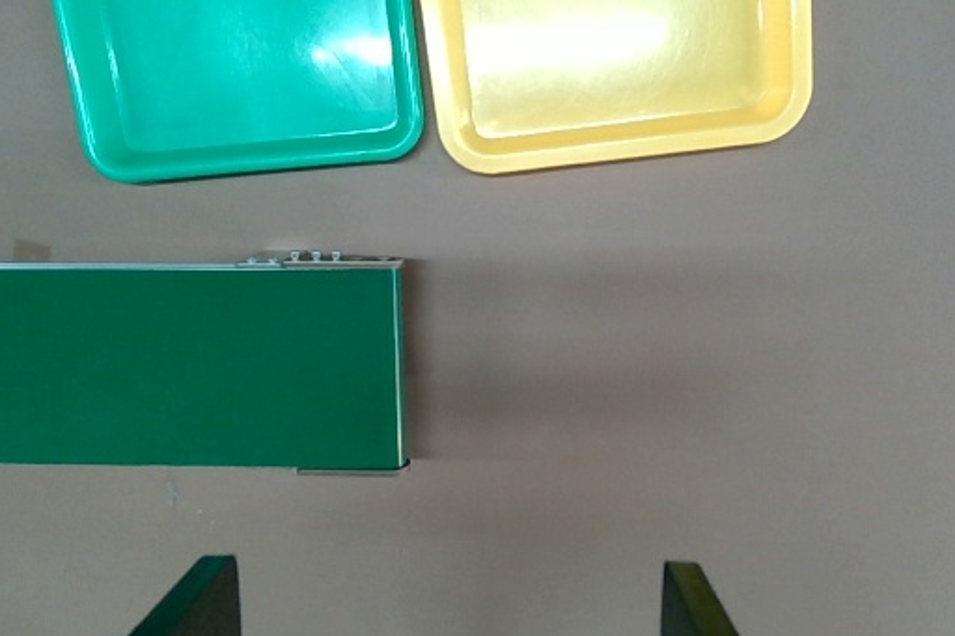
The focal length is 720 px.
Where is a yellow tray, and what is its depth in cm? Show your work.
Location: (618, 10)
Edge pixels: (423, 20), (809, 12)
Span in the image = √((809 - 423)² + (20 - 12)²) = 386 px
Real span ≈ 26.8 cm
Distance from the camera = focal length × real span / span in the image = 720 × 26.8 / 386 = 50.0 cm
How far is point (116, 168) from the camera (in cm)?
53.2
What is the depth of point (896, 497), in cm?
60.1
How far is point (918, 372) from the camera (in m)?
0.575
